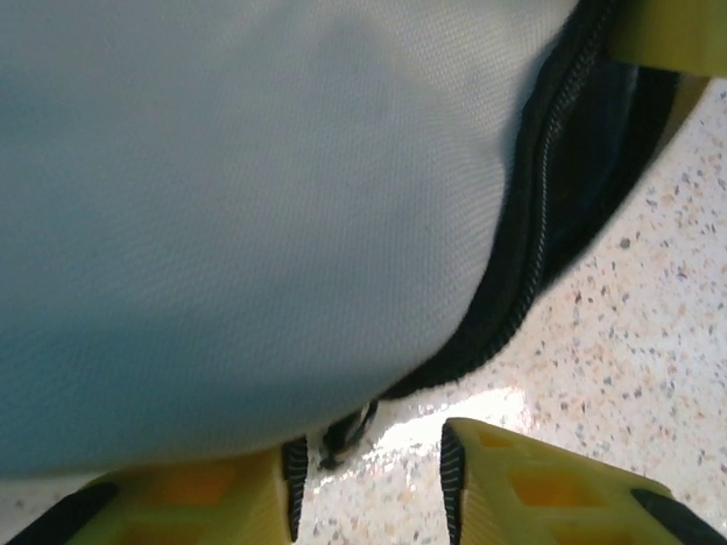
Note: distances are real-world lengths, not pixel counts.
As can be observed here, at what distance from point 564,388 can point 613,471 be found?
0.066 m

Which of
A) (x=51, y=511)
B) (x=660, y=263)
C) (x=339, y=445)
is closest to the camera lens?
(x=51, y=511)

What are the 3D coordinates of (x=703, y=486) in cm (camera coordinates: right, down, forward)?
(11.2, 7.0, 14.7)

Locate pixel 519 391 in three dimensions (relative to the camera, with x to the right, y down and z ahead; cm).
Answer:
(4.4, 3.4, 12.7)

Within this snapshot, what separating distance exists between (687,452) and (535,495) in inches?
4.33

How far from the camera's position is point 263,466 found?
69 mm

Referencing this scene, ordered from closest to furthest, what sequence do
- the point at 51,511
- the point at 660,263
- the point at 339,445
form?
the point at 51,511, the point at 339,445, the point at 660,263

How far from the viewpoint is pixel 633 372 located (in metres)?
0.137

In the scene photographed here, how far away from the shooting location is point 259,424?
7.1cm

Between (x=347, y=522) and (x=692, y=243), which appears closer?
(x=347, y=522)

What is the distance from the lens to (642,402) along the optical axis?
0.139m

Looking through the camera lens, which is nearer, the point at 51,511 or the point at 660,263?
the point at 51,511

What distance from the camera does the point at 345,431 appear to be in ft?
0.371

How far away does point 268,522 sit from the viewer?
65 millimetres

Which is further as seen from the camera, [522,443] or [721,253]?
[721,253]

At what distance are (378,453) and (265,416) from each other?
56 millimetres

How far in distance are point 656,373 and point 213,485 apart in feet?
0.445

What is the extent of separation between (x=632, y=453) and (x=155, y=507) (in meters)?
0.139

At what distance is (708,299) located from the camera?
0.144 metres

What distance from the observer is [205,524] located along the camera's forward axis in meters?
0.056

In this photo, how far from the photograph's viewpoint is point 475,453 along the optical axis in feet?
0.239

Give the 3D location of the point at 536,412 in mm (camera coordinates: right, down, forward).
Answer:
(50, 40, 129)

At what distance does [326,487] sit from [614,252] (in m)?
0.105
